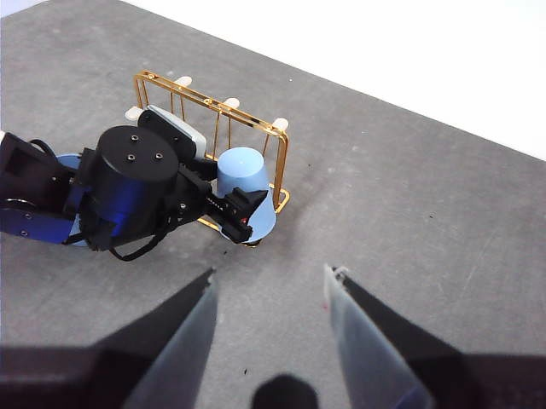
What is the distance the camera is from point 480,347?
501mm

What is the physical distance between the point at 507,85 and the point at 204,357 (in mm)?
800

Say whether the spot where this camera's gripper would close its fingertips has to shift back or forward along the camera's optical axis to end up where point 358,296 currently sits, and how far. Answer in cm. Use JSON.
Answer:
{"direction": "back", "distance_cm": 2.6}

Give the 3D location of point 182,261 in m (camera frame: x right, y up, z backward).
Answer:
(-0.133, -0.079, -0.523)

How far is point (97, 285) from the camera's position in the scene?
1.588 feet

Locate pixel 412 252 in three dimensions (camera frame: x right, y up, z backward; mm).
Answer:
(201, -75, -585)

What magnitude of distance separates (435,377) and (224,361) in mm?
421

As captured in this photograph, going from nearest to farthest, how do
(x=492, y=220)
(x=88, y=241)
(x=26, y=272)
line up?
(x=88, y=241)
(x=26, y=272)
(x=492, y=220)

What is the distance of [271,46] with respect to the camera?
34.79 inches

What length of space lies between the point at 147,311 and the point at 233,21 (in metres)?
0.689

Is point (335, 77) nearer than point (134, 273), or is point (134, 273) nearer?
point (134, 273)

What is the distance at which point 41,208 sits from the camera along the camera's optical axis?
1.032ft

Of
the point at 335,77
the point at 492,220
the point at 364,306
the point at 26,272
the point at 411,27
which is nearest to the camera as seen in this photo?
the point at 364,306

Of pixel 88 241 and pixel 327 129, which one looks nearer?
pixel 88 241

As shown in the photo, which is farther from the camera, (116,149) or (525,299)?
(525,299)

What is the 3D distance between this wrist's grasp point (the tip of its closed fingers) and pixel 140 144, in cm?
22.6

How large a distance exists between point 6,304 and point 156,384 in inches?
19.14

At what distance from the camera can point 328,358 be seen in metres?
0.467

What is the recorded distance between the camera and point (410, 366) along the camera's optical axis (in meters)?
0.075

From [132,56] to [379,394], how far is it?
34.28 inches

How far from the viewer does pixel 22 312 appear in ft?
1.476

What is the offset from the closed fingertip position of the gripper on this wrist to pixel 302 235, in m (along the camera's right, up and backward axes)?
(0.034, -0.023, -0.446)

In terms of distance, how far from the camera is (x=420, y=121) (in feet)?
2.657

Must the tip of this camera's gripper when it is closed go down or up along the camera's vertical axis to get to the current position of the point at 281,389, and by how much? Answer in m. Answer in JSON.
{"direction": "down", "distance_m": 0.186}

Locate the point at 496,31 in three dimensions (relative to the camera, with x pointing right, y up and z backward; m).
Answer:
(0.377, 0.298, -0.670)

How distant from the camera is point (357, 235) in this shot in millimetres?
593

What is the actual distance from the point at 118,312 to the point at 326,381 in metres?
0.261
